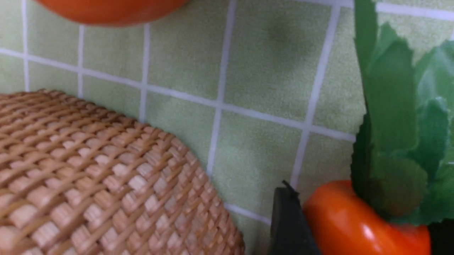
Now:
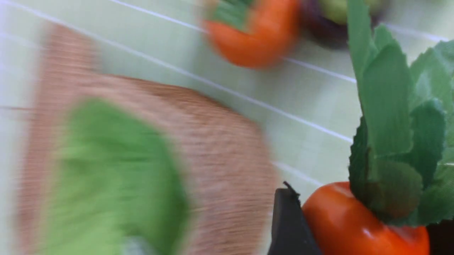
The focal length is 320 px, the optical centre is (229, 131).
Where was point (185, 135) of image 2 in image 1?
out of view
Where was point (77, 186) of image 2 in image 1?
out of view
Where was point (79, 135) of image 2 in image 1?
out of view
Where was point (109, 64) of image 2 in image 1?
out of view
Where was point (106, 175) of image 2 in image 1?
out of view
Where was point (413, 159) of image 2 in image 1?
on the gripper
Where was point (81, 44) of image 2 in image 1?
out of view
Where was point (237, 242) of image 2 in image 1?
out of view
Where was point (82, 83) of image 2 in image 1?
out of view
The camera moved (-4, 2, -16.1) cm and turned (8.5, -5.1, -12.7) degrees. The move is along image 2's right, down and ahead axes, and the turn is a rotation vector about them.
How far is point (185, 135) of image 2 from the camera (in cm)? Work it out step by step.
Same point in image 1: out of view, so can't triangulate
Depth by eye: about 19.5 cm
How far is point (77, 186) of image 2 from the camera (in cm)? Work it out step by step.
Same point in image 1: out of view, so can't triangulate
Depth by eye: about 30.2 cm
